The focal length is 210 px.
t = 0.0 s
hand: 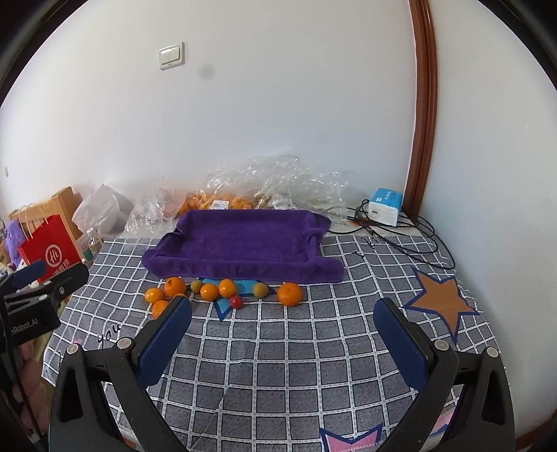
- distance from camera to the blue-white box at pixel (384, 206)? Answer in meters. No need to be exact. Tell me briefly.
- 0.54 m or so.
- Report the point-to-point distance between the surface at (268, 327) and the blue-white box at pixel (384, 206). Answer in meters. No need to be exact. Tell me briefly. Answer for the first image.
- It comes to 0.44 m.
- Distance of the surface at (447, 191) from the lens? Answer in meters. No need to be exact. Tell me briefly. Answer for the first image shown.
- It's 0.49 m away.
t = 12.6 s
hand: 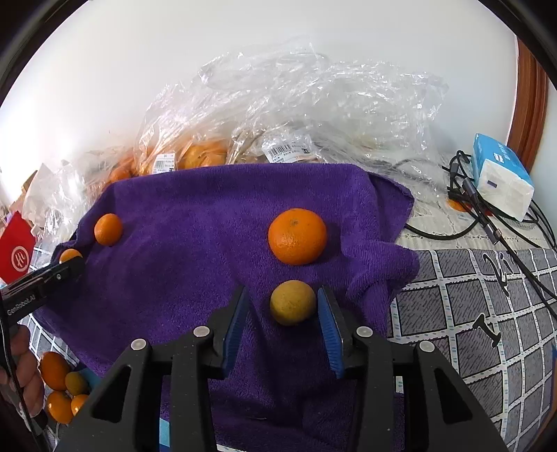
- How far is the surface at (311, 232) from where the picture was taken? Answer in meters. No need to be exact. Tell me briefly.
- Approximately 0.14 m.
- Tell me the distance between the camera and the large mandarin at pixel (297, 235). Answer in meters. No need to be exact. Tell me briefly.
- Approximately 0.14 m.
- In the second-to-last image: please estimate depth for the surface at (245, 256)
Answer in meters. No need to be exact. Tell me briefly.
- 0.45 m or so.
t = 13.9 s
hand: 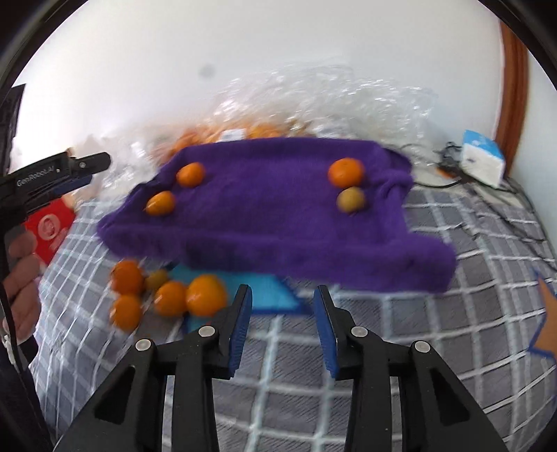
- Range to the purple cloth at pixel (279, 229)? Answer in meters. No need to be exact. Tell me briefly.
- That's 0.22 m.
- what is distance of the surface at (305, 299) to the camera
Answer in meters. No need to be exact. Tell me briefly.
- Roughly 0.17 m.
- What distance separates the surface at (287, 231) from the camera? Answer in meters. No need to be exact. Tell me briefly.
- It's roughly 0.21 m from the lens.
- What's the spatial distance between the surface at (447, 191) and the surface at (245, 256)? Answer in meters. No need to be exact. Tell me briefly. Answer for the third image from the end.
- ~0.60 m
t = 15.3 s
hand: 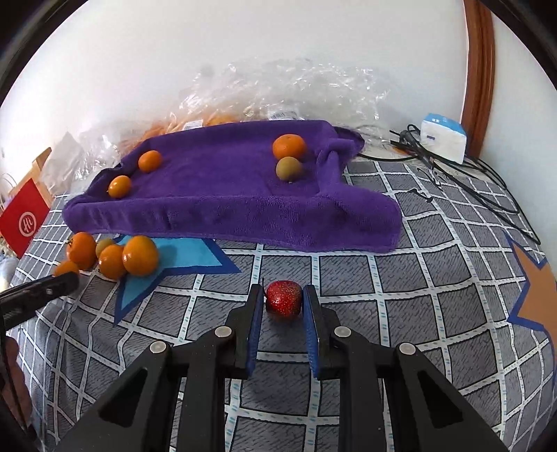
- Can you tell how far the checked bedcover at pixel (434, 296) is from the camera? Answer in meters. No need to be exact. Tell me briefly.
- Its depth is about 0.12 m.
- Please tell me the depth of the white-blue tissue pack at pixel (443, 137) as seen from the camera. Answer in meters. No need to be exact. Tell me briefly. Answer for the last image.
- Approximately 0.26 m.
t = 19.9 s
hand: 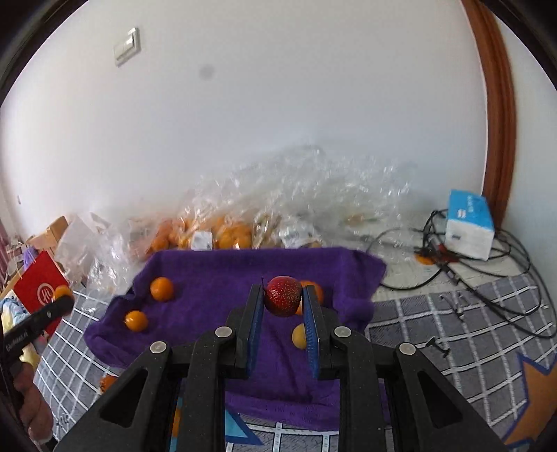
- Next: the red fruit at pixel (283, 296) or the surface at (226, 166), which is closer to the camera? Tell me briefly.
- The red fruit at pixel (283, 296).
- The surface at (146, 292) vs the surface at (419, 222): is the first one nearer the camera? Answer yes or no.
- Yes.
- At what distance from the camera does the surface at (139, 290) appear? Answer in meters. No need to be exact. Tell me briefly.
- 0.28 m.
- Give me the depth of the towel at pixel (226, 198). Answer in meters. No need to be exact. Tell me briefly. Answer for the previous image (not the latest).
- Estimated at 0.15 m.
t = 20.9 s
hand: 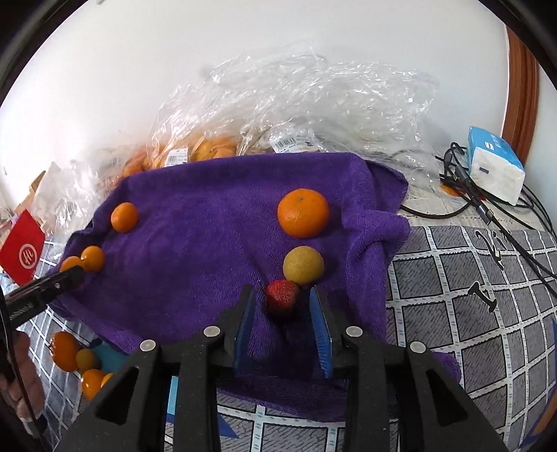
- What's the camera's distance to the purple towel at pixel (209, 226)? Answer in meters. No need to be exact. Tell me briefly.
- Maybe 0.20 m.
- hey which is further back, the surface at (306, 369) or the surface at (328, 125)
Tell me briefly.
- That would be the surface at (328, 125).
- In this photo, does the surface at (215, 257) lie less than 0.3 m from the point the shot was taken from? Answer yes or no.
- Yes.
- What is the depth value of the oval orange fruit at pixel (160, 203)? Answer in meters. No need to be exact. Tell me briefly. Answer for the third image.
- Approximately 0.24 m.
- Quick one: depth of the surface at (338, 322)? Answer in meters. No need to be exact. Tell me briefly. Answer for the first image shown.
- The camera is 0.32 m from the surface at (338, 322).
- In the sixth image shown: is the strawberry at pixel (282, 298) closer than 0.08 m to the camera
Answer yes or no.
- No.
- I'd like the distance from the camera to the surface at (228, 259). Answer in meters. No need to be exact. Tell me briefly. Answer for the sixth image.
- Approximately 0.17 m.
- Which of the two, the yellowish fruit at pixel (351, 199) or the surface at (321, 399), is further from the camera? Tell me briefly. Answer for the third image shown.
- The yellowish fruit at pixel (351, 199), by depth.
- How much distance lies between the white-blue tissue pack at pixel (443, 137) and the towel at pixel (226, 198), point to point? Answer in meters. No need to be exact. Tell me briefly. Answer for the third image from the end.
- Around 0.36 m.
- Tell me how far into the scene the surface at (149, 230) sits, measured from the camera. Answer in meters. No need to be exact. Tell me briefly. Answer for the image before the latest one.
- 0.40 m.
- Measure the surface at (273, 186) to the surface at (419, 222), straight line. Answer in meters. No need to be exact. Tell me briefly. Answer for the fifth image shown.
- ~0.29 m
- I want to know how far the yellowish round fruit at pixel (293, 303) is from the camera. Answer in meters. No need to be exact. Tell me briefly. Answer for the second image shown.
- Roughly 0.11 m.
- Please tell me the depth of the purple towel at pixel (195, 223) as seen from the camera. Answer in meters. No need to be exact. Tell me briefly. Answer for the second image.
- Estimated at 0.20 m.
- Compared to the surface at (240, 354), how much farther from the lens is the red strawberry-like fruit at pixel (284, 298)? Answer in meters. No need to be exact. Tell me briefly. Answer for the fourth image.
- 0.04 m more distance.
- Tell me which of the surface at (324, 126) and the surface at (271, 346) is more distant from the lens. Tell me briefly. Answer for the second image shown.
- The surface at (324, 126) lies farther out.
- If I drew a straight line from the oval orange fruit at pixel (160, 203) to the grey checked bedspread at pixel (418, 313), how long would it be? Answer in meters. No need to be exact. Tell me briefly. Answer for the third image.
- Approximately 0.30 m.
